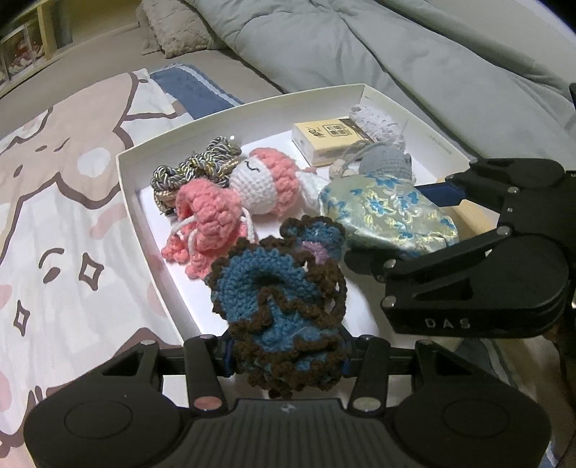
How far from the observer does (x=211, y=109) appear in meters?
0.298

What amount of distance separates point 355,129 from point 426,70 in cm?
15.1

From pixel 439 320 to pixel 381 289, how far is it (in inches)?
4.20

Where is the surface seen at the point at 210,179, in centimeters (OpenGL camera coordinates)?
(-6.0, 6.5, -19.9)

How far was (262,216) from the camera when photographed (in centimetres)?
21.8

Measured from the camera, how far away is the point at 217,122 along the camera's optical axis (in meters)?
0.229

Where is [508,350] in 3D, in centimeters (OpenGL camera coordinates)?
(21.1, -8.4, -18.0)

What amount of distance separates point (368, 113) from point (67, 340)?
0.375 meters

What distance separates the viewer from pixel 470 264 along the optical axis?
10.5 cm

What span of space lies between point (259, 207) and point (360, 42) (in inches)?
13.45

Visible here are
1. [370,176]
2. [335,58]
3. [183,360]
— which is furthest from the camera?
[335,58]

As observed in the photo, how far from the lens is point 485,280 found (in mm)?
85

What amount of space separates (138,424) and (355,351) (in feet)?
0.277

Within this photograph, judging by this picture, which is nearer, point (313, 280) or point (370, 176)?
point (313, 280)

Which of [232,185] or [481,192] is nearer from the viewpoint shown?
[481,192]

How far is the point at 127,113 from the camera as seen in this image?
0.918 ft

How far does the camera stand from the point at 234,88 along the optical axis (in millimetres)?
375

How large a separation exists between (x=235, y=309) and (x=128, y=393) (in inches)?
2.37

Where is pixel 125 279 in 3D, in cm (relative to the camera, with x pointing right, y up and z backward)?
(-13.0, -1.4, -18.7)

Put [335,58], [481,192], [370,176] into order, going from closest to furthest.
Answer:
[481,192]
[370,176]
[335,58]

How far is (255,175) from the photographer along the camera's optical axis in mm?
183

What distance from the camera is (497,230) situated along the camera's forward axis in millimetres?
98

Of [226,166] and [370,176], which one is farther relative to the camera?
[226,166]
